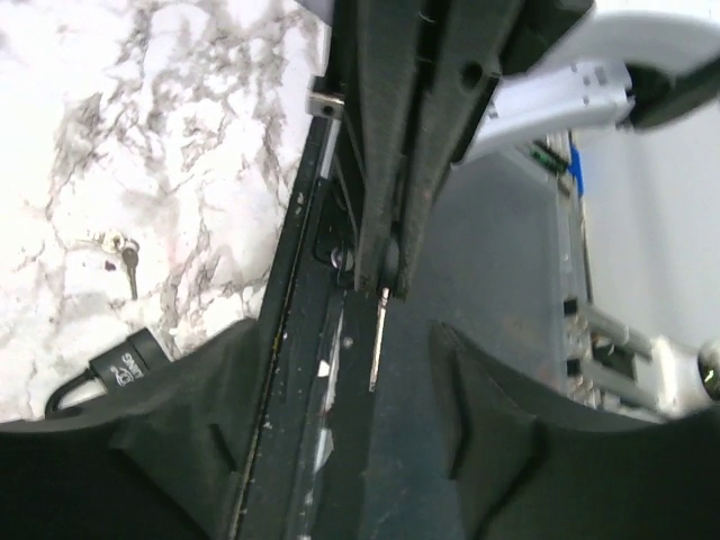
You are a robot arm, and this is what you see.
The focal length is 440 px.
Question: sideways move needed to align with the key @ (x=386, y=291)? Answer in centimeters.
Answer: Should be 1.5 cm to the right.

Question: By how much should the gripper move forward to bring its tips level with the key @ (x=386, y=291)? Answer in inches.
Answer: 0.7 in from the fingertips.

